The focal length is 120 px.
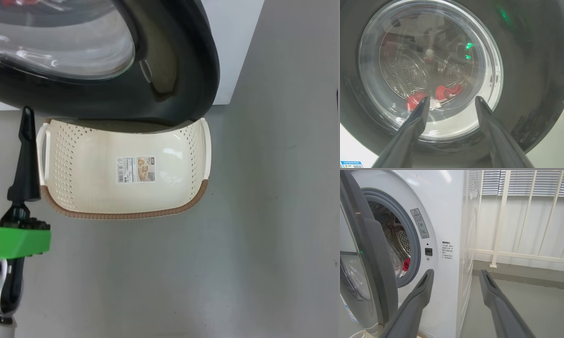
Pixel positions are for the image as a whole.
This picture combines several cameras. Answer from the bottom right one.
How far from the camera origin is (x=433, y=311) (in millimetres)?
378

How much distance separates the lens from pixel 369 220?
0.17 m

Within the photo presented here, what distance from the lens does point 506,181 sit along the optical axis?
890mm

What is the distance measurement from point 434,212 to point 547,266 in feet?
4.39

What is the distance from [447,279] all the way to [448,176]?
0.25 metres

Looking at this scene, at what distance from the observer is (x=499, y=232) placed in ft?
3.33

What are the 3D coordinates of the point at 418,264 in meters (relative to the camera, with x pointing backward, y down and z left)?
(-0.361, 0.035, 0.107)

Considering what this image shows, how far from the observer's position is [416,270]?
0.37m

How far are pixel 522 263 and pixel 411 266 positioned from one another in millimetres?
1183

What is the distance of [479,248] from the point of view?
1154mm

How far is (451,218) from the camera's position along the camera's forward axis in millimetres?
268

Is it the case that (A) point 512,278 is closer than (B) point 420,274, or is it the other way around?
(B) point 420,274

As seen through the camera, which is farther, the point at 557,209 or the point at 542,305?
the point at 557,209

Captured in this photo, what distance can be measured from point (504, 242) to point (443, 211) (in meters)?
0.98

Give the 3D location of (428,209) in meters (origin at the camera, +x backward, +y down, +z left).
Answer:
(-0.277, -0.109, 0.058)

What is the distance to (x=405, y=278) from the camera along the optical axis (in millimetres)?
390

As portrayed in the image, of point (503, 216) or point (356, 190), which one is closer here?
point (356, 190)
